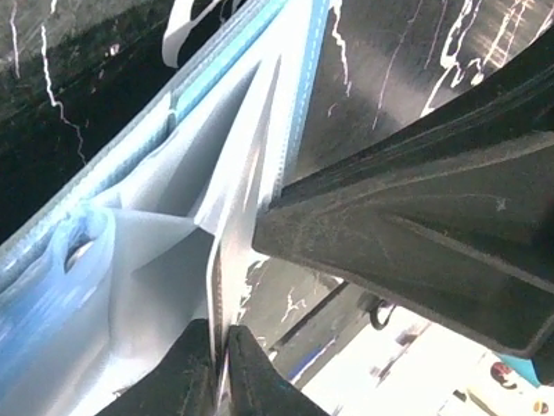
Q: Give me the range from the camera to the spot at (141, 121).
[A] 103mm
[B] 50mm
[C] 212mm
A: A
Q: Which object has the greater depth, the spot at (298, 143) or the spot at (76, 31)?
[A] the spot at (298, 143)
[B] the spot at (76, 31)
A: A
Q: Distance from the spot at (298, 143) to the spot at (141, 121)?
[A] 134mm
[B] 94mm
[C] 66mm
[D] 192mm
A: C
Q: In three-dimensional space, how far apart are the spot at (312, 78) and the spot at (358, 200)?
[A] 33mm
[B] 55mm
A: A
